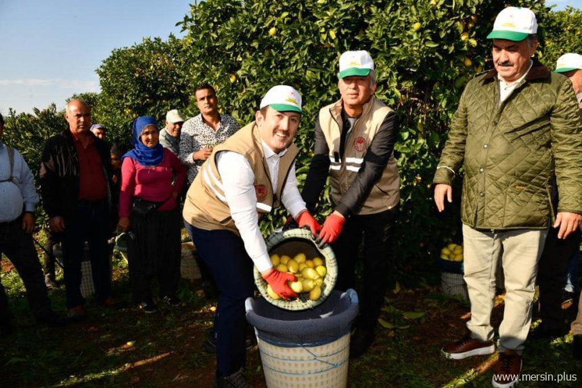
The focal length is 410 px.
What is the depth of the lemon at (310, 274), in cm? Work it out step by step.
Edges: (300, 273), (319, 276)
True size ~ 13.4 cm
Apparent size = sqrt((319 - 300)**2 + (276 - 273)**2) = 19 px
Distance from the camera = focal length * true size / apparent size = 410 * 13.4 / 19 = 289.2 cm
